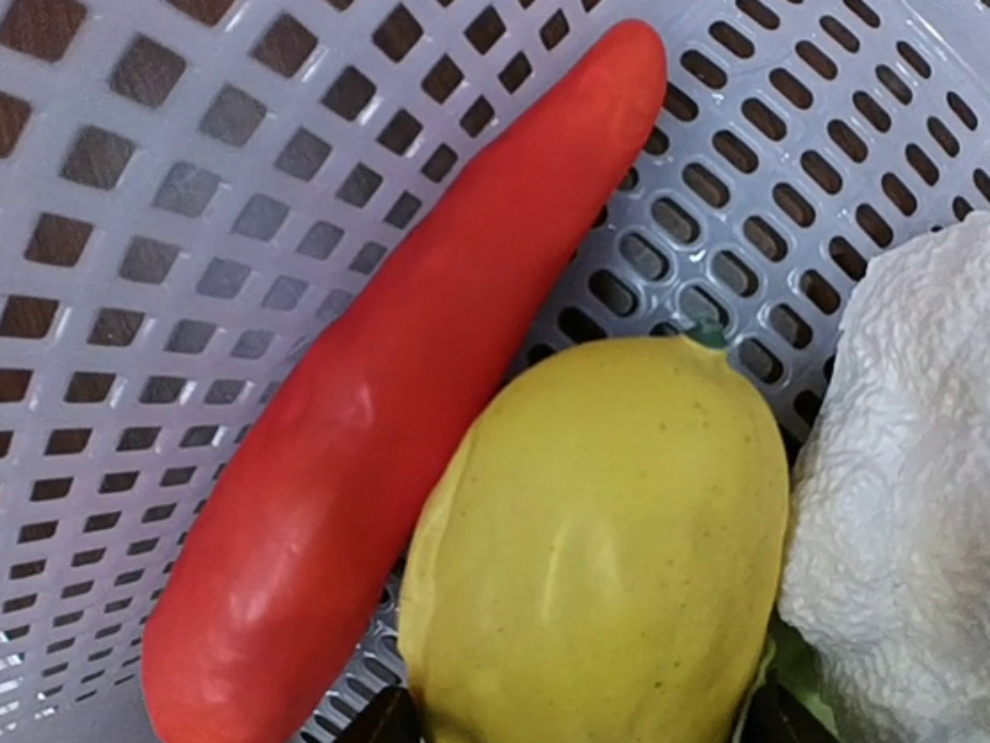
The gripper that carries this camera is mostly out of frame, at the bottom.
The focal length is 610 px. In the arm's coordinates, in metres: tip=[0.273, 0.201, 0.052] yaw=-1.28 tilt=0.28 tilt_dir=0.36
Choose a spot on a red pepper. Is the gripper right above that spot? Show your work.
Red pepper: pixel (296, 540)
Going straight down, the gripper lands at: (586, 722)
Offset right in the picture ≈ -0.048 m
Offset up in the picture ≈ 0.032 m
Picture right, in the arm's axes = (cos(yaw), sin(yaw)) = (cos(-1.28), sin(-1.28)) = (0.287, -0.958)
Picture up, in the arm's axes = (-sin(yaw), cos(yaw)) = (0.958, 0.287)
Move = offset right × picture right + offset up × picture up = -0.048 × (0.287, -0.958) + 0.032 × (0.958, 0.287) = (0.017, 0.055) m
New position = tip + move = (0.273, 0.201) + (0.017, 0.055) = (0.290, 0.256) m
Length of the move = √(0.017² + 0.055²) = 0.058 m
Lined up (within 0.02 m)? 0.058 ≥ 0.02, so no
